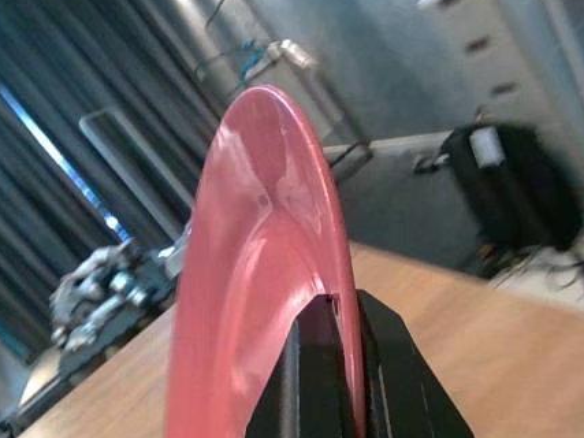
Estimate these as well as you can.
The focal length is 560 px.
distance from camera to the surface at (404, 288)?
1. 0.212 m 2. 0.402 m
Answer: 2
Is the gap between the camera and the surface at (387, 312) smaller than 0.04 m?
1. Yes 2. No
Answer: 2
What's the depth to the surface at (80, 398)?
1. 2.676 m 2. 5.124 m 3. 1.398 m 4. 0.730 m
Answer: 4
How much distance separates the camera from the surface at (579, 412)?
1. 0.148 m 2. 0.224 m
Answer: 2
